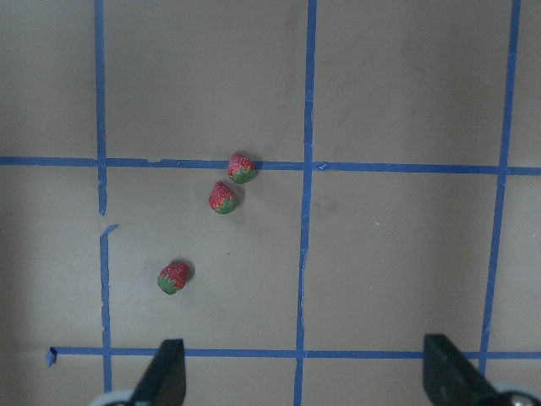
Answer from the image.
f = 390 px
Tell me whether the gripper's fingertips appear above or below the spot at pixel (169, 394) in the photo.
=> above
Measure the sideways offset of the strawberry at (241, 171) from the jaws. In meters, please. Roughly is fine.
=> left by 0.05
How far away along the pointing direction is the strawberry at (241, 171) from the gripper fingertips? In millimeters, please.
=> 284
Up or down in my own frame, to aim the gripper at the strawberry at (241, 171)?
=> up
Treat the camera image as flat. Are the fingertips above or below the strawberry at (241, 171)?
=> below
